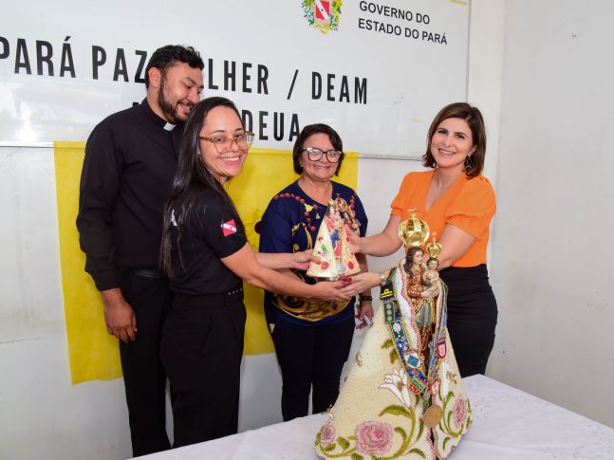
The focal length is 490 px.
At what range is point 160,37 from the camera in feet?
7.27

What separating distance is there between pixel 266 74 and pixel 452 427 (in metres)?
1.87

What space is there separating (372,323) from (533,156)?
226 centimetres

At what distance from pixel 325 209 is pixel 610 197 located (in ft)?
5.19

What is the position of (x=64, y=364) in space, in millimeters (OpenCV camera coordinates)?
(-1068, 594, 2204)

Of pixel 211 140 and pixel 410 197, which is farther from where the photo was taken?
pixel 410 197

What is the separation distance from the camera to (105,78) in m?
2.15

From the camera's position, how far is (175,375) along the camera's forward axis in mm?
1671

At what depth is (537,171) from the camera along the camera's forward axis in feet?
9.60

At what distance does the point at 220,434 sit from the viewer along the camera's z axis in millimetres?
1687

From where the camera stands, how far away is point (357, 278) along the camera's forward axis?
1579mm

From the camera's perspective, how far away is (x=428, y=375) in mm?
1144

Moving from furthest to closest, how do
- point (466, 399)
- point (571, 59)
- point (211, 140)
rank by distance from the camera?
point (571, 59), point (211, 140), point (466, 399)

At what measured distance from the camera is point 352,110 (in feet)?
8.87

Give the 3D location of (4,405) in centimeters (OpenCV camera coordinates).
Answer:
(-127, 74, 211)

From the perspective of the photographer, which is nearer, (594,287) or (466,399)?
(466,399)

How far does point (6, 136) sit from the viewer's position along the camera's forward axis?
6.64 ft

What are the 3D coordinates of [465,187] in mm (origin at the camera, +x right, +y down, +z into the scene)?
(576, -155, 1768)

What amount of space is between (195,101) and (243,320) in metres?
0.91

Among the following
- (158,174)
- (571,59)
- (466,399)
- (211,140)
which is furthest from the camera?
(571,59)

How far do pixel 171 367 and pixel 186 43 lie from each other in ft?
4.70

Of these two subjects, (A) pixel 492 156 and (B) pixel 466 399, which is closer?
(B) pixel 466 399

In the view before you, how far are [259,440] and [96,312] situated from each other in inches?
50.4
